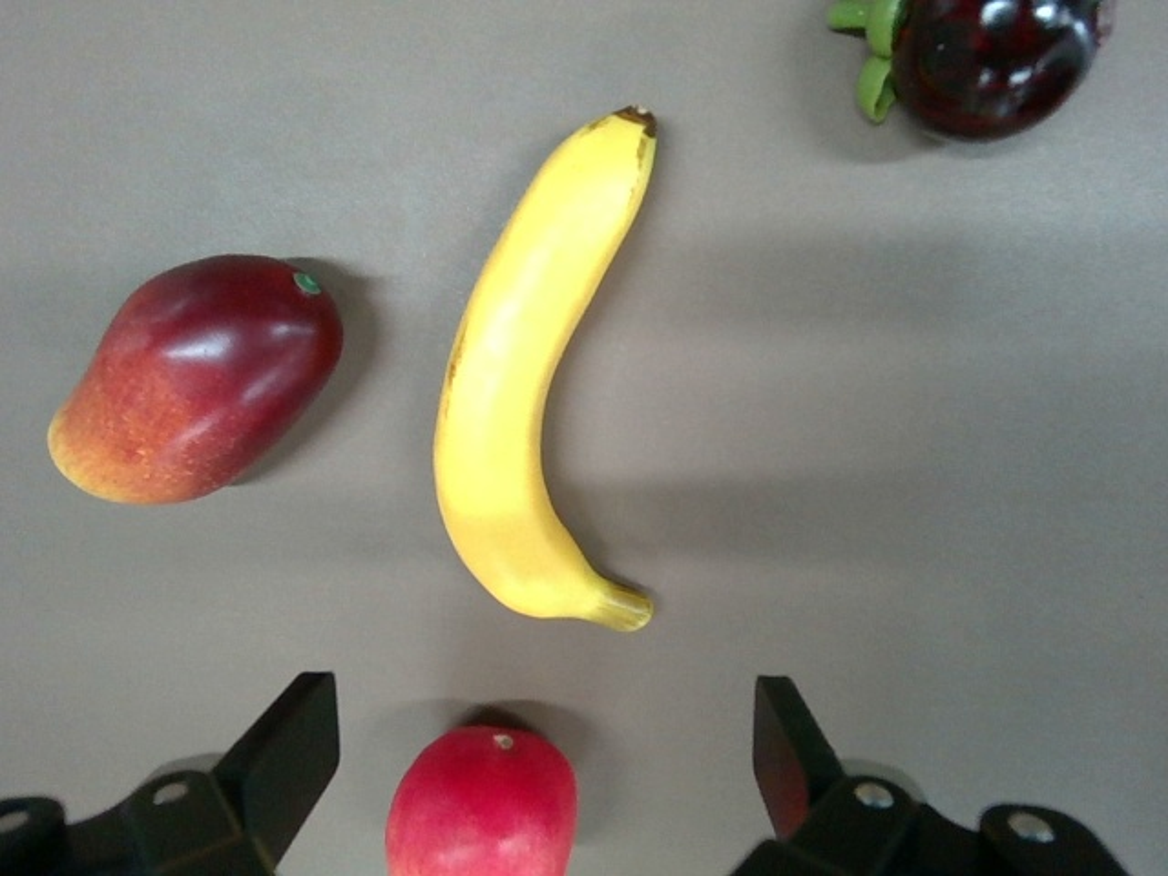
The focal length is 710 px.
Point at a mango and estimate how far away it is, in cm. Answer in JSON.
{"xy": [190, 375], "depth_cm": 22.7}
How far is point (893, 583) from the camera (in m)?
0.286
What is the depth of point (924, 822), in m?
0.101
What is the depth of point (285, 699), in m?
0.135
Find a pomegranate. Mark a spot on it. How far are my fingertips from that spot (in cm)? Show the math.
Where the fingertips would meet: at (545, 713), depth ≈ 16.4 cm
Pomegranate: at (482, 802), depth ≈ 26.1 cm
Ahead = object depth − fingertip depth = 26.1 − 16.4 = 9.7 cm
Right of the fingertips ≈ -2.9 cm
Down from the fingertips ≈ 7.0 cm
Distance = √(ahead² + right² + down²) = √(9.7² + (-2.9)² + 7.0²) = 12.3 cm
